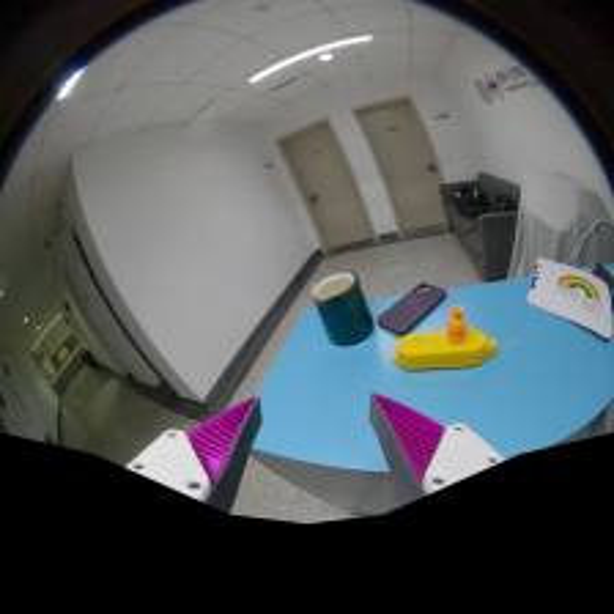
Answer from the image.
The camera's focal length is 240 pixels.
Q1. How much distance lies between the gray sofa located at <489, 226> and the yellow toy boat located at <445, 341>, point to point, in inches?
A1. approx. 58.1 in

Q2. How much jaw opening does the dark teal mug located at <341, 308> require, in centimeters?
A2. approx. 8.8 cm

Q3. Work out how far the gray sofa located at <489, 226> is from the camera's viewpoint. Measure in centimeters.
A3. approx. 120.6 cm

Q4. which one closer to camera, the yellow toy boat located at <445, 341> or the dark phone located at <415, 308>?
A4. the yellow toy boat

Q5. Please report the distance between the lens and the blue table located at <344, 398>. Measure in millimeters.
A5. approx. 366 mm

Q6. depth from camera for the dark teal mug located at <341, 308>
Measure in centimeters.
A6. approx. 42.8 cm

